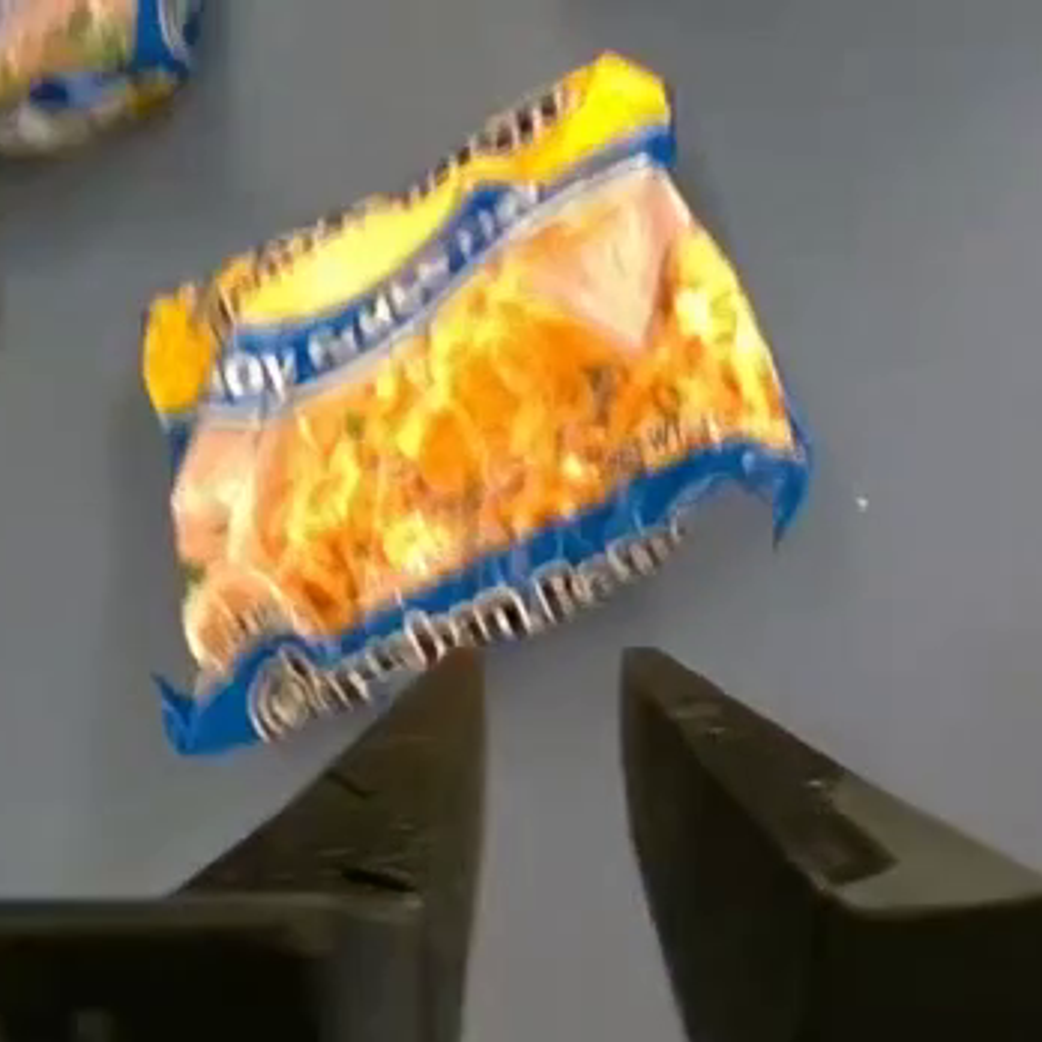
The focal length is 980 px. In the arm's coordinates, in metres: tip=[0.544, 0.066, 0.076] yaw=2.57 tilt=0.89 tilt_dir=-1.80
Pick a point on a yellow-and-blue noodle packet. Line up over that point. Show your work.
Yellow-and-blue noodle packet: at (474, 432)
Going straight down, the gripper lands at: (685, 809)
Error right in the image ≈ -0.021 m
Error up in the image ≈ 0.052 m
Image right, in the arm's axes = (cos(yaw), sin(yaw)) = (cos(2.57), sin(2.57)) = (-0.841, 0.541)
Image up, in the arm's axes = (-sin(yaw), cos(yaw)) = (-0.541, -0.841)
Move = error right · image right + error up · image up = -0.021 · (-0.841, 0.541) + 0.052 · (-0.541, -0.841) = (-0.010, -0.055) m
Target = tip + move = (0.544, 0.066) + (-0.010, -0.055) = (0.534, 0.011) m
Length of the move = √((-0.010)² + (-0.055)²) = 0.056 m
Lined up to begin with (within 0.02 m)? 0.056 ≥ 0.02, so no
